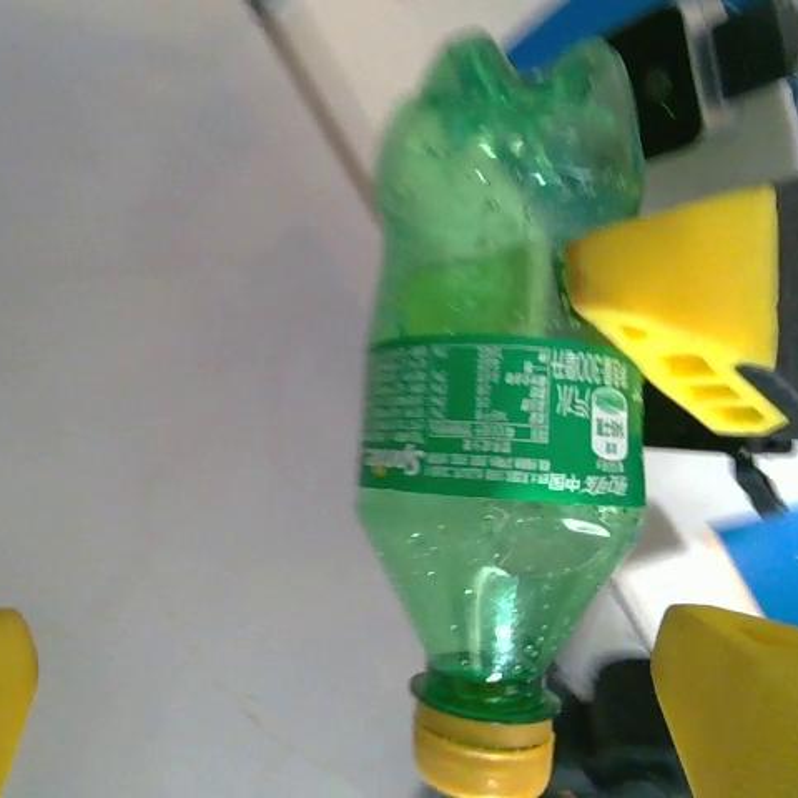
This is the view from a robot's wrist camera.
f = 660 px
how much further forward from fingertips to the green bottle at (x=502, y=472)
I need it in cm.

3.4 cm

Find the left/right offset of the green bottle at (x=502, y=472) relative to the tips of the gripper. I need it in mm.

30 mm to the right

